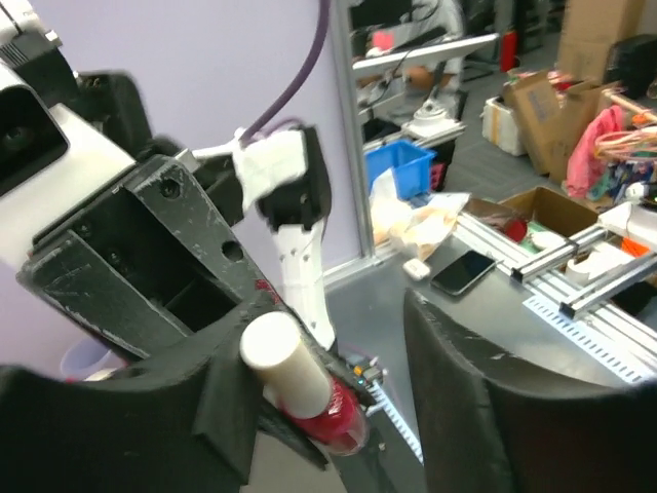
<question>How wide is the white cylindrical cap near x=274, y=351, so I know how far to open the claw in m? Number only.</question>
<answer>0.015</answer>
